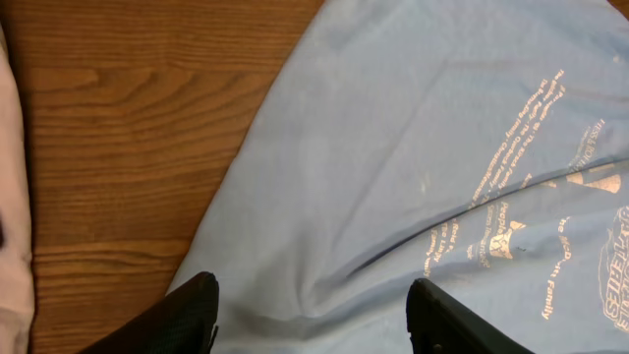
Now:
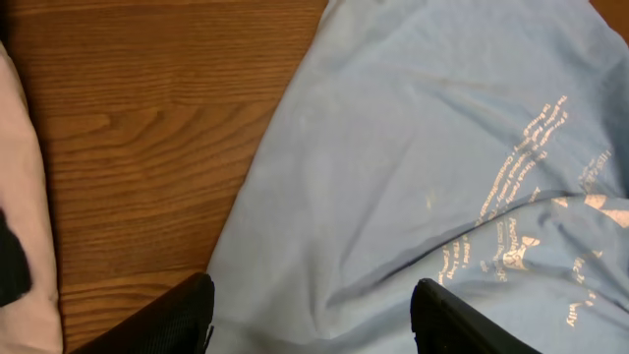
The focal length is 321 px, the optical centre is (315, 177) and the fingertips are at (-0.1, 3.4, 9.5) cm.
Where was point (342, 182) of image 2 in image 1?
[338, 163]
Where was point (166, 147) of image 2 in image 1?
[158, 110]
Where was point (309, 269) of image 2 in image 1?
[298, 249]
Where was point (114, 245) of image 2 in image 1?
[96, 208]
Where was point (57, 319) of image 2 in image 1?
[30, 280]
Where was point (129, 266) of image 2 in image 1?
[110, 232]
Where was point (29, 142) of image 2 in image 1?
[8, 92]
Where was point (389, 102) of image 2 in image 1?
[390, 81]
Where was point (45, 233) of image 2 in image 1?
[21, 190]
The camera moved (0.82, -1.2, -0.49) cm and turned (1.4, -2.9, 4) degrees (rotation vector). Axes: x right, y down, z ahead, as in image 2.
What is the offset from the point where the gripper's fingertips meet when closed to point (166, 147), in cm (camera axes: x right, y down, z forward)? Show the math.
In image 1: (158, 110)
Lens distortion: small
Without the rotation = (158, 110) rotated by (-1.4, 2.9, -4) degrees = (174, 130)
Shift in y = 130 - 147 = -17 px
Pixels from centre = 130 - 177 = -47 px
Depth = (focal length × move down - pixels from centre × move ahead) / shift = (321 × (-1.2) - (-47) × (-0.49)) / (-17) = (-385.2 - 23.03) / (-17) = -408.23 / (-17) = 24.0 cm
Right of the camera ≈ -11.3 cm
Down from the camera ≈ -2.3 cm
From the fingertips = (right, down, depth) - fingertips = (-11.3, -2.3, 24.0) - (-0.1, 3.4, 9.5) = (-11.2, -5.7, 14.5) cm
Between the fingers? no
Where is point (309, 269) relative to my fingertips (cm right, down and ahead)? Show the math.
In image 1: (298, 249)
Lens distortion: small
Without the rotation = (298, 249) rotated by (-1.4, 2.9, -4) degrees = (320, 258)
Shift in x = 320 - 309 = 11 px
Pixels from centre = 320 - 315 = 5 px
Depth = (focal length × move right - pixels from centre × move ahead) / shift = (321 × 0.82 - 5 × (-0.49)) / 11 = (263.22 - (-2.45)) / 11 = 265.67 / 11 = 24.2 cm
Right of the camera = (x - centre x) × depth / focal length = (309 - 315) × 24.2 / 321 = -0.5 cm
Down from the camera = (y - centre y) × depth / focal length = (269 - 177) × 24.2 / 321 = 6.9 cm
From the fingertips = (right, down, depth) - fingertips = (-0.5, 6.9, 24.2) - (-0.1, 3.4, 9.5) = (-0.4, 3.5, 14.7) cm
Between the fingers? no
